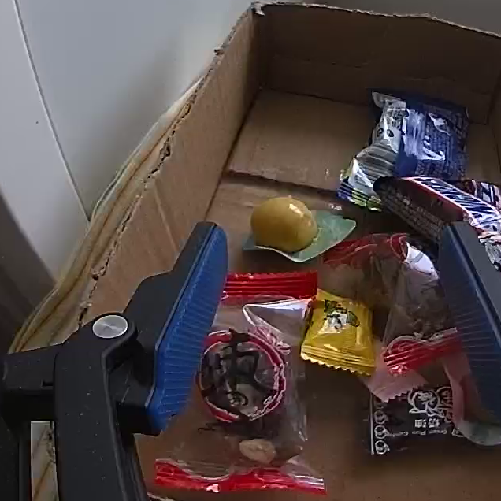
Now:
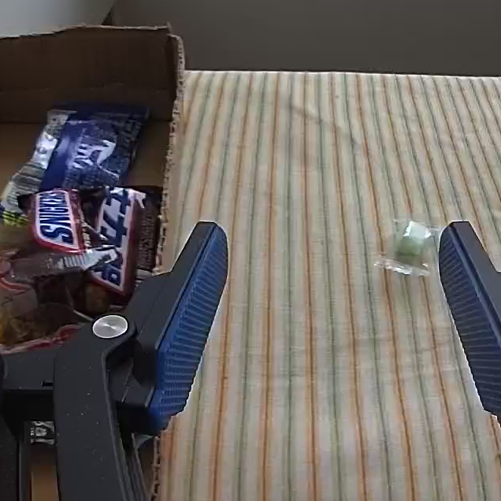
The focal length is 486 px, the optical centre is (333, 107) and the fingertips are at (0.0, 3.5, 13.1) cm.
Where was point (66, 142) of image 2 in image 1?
[411, 130]
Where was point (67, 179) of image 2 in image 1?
[419, 167]
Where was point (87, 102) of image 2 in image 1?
[408, 91]
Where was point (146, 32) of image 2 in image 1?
[492, 38]
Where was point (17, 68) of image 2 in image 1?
[338, 42]
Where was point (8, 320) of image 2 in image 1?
[390, 312]
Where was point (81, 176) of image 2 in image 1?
[431, 166]
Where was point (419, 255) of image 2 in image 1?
out of view
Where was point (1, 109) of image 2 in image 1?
[299, 80]
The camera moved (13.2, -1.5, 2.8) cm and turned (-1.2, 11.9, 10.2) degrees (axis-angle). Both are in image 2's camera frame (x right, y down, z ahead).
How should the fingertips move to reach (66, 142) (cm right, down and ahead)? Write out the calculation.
Same point in image 1: (411, 130)
Lens distortion: too large to triangulate
Depth by eye ≈ 23.2 cm
Right of the camera ≈ -14.3 cm
Down from the camera ≈ 1.9 cm
Offset = (right, down, depth) - fingertips = (-14.3, 1.9, 23.2) - (0.0, 3.5, 13.1) = (-14.3, -1.6, 10.1) cm
Between the fingers? no
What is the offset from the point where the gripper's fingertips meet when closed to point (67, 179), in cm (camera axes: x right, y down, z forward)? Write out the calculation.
Same point in image 1: (419, 167)
Lens distortion: too large to triangulate
Depth by eye ≈ 21.8 cm
Right of the camera ≈ -13.5 cm
Down from the camera ≈ 3.7 cm
Offset = (right, down, depth) - fingertips = (-13.5, 3.7, 21.8) - (0.0, 3.5, 13.1) = (-13.5, 0.2, 8.7) cm
Between the fingers? no
